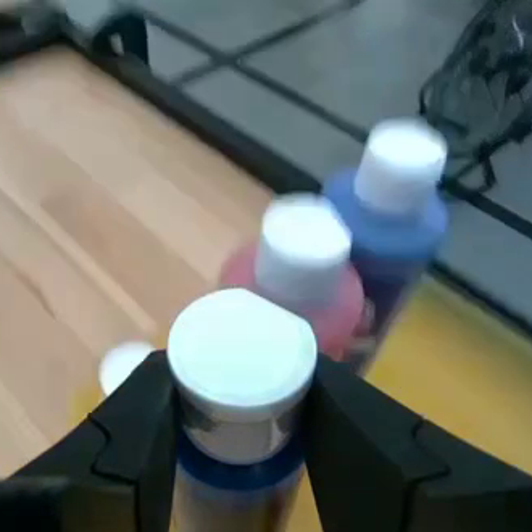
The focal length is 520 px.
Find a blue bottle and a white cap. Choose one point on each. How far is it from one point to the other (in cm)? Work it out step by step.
Blue bottle: pixel (382, 194), depth ≈ 18.2 cm
White cap: pixel (405, 152), depth ≈ 17.9 cm
Difference in the image plane ≈ 1.6 cm
Depth difference = 18.2 - 17.9 = 0.3 cm
Straight-line distance = √(difference in the image plane² + depth difference²) = √(1.6² + 0.3²) = 1.6 cm
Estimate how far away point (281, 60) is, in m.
2.184
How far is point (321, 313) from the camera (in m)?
0.164
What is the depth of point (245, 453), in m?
0.094
